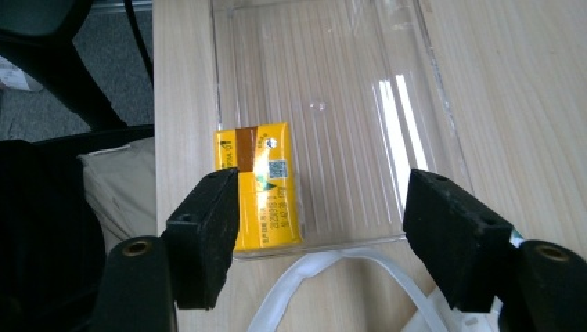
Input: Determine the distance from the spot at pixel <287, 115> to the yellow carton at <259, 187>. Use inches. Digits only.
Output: 6
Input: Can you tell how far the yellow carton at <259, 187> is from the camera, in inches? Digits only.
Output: 6
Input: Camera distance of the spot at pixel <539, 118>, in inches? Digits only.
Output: 11
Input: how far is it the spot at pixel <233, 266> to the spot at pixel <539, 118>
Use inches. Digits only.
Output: 12
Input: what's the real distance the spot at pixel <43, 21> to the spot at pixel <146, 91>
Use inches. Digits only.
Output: 31
